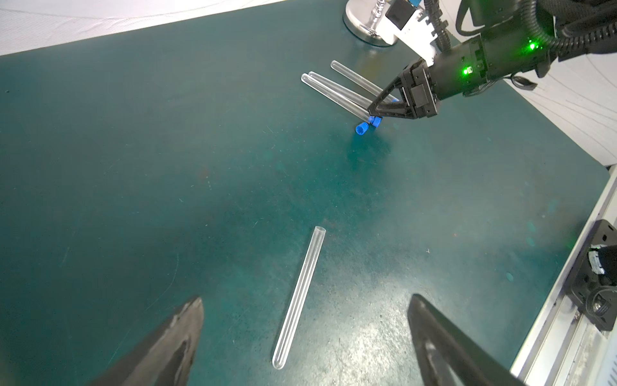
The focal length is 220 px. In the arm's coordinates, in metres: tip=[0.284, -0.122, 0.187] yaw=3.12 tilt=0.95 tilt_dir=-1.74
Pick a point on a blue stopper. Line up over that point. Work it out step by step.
Blue stopper: pixel (361, 129)
Where the gripper would land: (275, 304)
Error right in the picture ≈ 0.135 m
Error up in the picture ≈ 0.256 m
Picture right, in the arm's axes = (cos(yaw), sin(yaw)) = (cos(3.12), sin(3.12)) = (-1.000, 0.022)
Picture up, in the arm's axes = (-sin(yaw), cos(yaw)) = (-0.022, -1.000)
Move = error right × picture right + error up × picture up = 0.135 × (-1.000, 0.022) + 0.256 × (-0.022, -1.000) = (-0.141, -0.253) m
New position = tip + move = (0.284, -0.122) + (-0.141, -0.253) = (0.143, -0.375) m
Length of the move = √((-0.141)² + (-0.253)²) = 0.290 m
Lined up before moving (within 0.02 m)? 0.290 ≥ 0.02, so no
